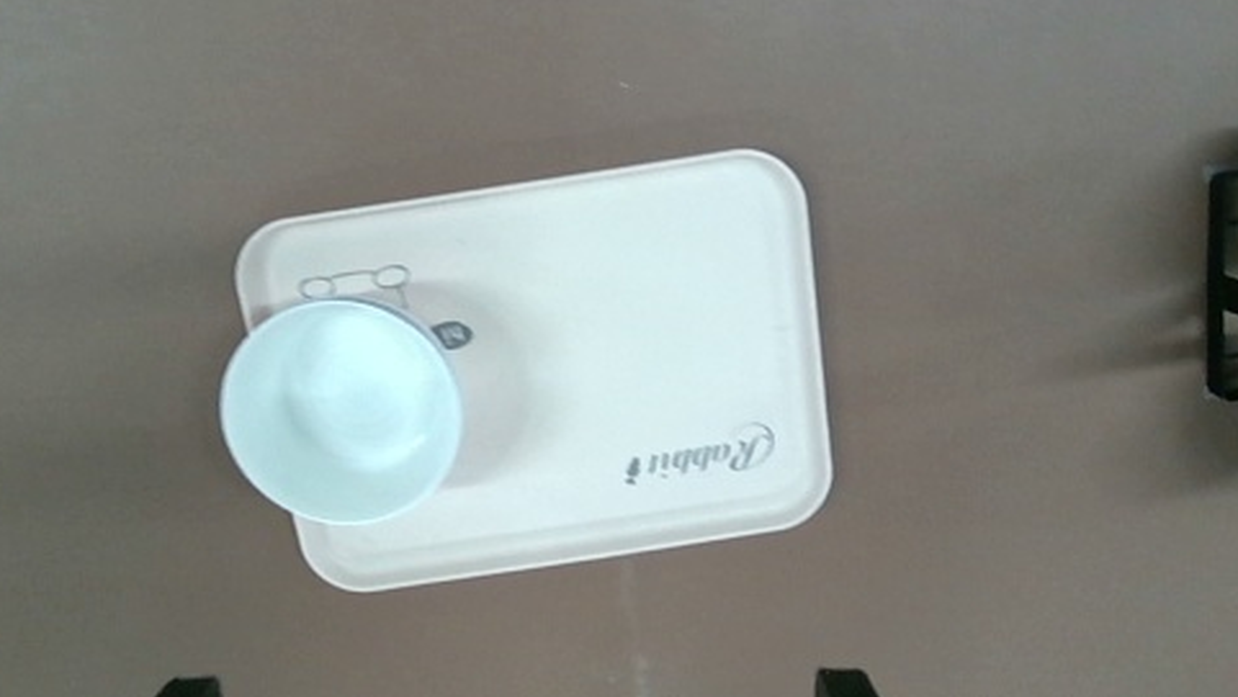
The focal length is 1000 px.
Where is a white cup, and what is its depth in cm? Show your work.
Position in the image: (341, 407)
Edge pixels: (221, 394), (461, 425)
Span in pixels = sqrt((461 - 221)^2 + (425 - 394)^2) = 242 px
Actual span ≈ 12.1 cm
Depth = focal length * actual span / span in pixels = 1000 * 12.1 / 242 = 50.0 cm
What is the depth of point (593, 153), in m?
0.53
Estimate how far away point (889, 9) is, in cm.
51.4
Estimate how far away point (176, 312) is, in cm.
54.1
